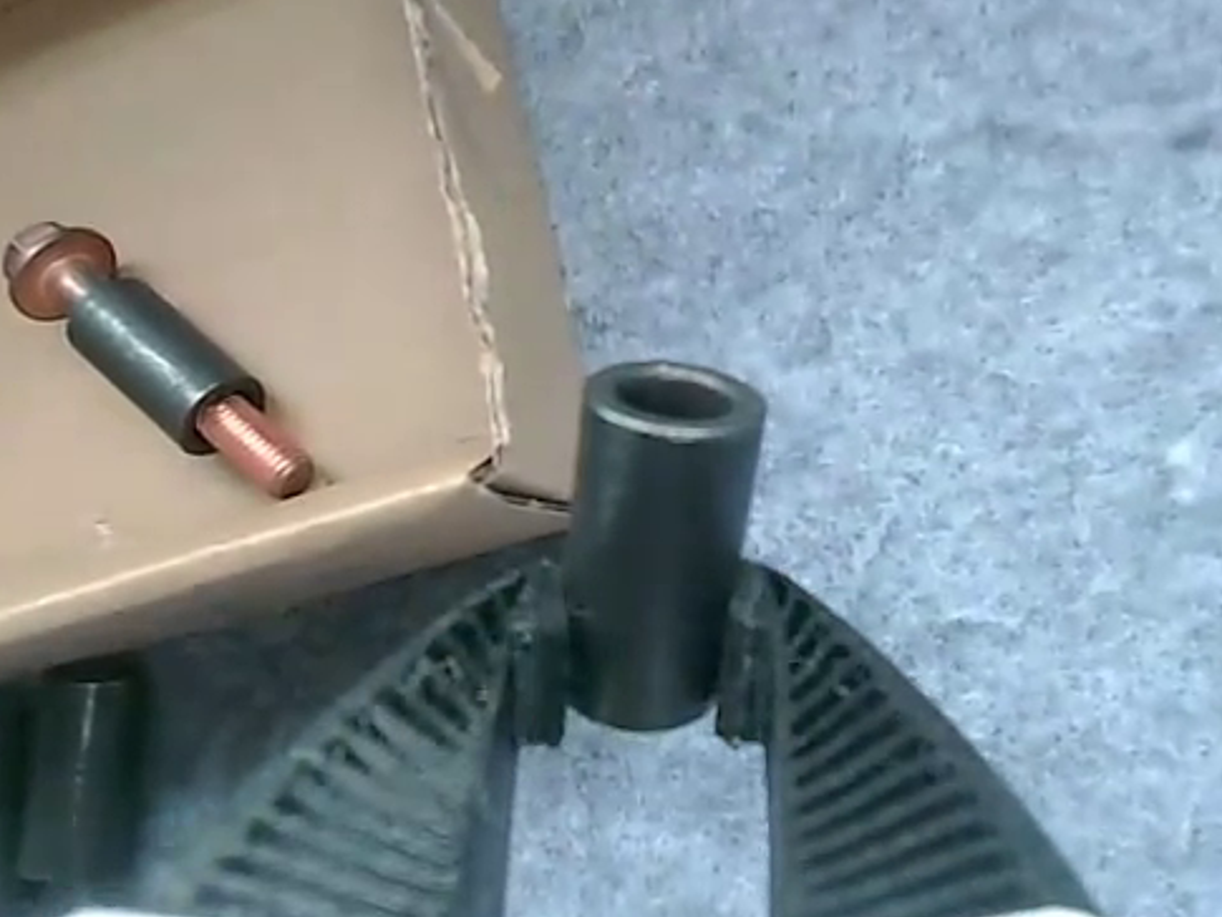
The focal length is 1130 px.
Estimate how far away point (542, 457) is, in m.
0.163
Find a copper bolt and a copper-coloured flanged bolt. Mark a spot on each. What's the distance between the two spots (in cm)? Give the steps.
Copper bolt: at (54, 263), depth ≈ 21.5 cm
Copper-coloured flanged bolt: at (154, 356), depth ≈ 20.5 cm
Offset in the image plane ≈ 3.0 cm
Depth offset = 21.5 - 20.5 = 1.0 cm
Straight-line distance = √(offset in the image plane² + depth offset²) = √(3.0² + 1.0²) = 3.2 cm
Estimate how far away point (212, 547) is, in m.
0.155
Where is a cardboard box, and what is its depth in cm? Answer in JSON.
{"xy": [187, 23], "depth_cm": 23.9}
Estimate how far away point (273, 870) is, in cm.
8.0
